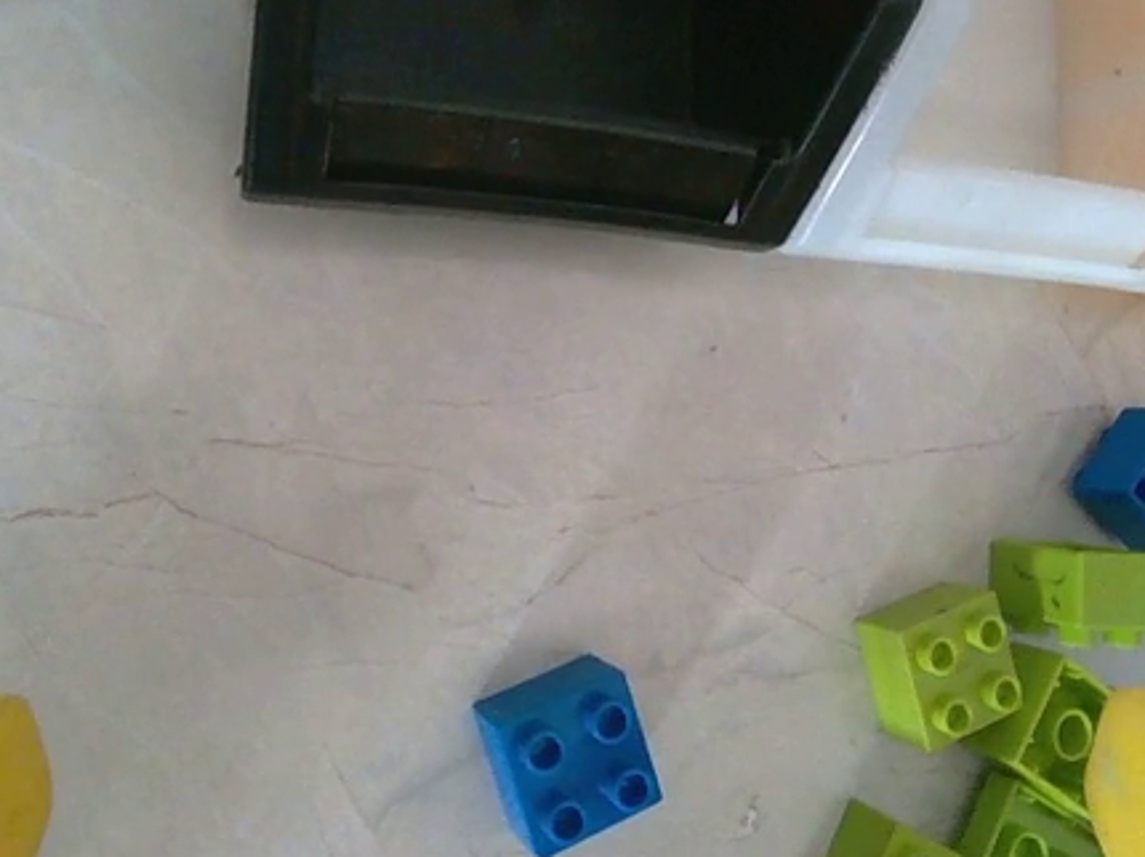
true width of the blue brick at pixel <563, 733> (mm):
34
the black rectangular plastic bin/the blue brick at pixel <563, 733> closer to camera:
blue brick
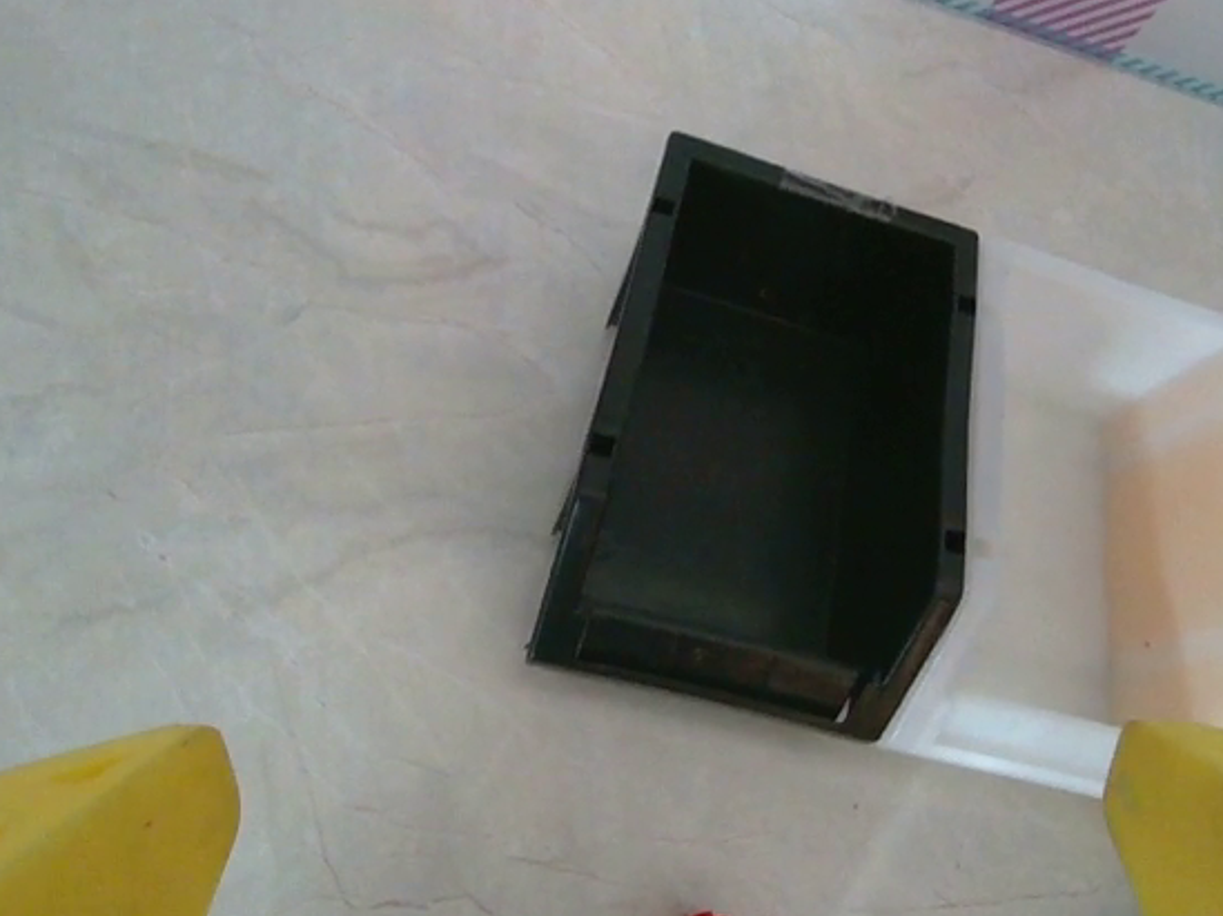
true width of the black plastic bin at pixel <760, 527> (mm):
119
